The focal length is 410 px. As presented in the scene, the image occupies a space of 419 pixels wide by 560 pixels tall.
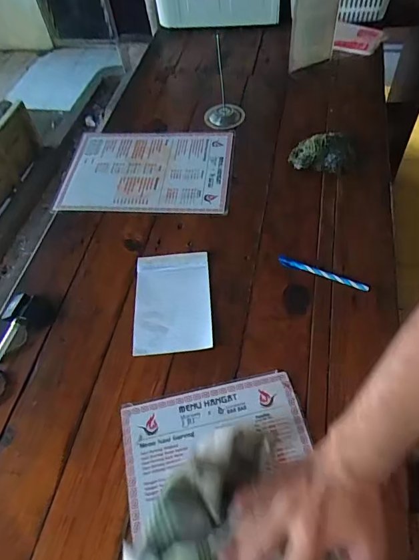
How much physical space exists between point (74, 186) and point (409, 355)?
0.596 m

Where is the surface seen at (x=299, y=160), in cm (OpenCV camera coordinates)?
(15.7, -20.8, 70.9)

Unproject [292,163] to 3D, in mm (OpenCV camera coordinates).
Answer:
(146, -205, 721)

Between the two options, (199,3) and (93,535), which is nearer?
(93,535)

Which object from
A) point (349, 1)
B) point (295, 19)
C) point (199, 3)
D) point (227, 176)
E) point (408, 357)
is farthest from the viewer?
point (199, 3)

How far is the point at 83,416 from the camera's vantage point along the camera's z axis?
0.495m

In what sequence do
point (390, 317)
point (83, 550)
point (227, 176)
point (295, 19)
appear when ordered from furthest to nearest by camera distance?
point (295, 19), point (227, 176), point (390, 317), point (83, 550)

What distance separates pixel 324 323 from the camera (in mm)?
547

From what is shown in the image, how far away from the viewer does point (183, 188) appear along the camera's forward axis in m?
0.716

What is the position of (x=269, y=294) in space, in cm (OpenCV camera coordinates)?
(8.5, 2.0, 58.0)

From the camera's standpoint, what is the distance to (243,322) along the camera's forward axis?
1.833 ft

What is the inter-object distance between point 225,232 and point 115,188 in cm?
22.0

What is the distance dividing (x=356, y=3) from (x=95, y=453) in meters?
1.045

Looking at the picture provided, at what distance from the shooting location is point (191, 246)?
63.3 cm

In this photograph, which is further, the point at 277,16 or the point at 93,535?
the point at 277,16

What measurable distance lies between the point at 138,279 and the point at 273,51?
0.682 metres

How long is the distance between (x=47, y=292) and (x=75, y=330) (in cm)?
7.9

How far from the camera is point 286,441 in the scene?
1.523 feet

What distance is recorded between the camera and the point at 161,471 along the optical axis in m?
0.451

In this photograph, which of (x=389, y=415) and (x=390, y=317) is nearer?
(x=389, y=415)

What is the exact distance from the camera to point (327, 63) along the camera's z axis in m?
0.909

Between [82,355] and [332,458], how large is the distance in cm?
32.9

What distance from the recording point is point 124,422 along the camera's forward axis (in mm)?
483
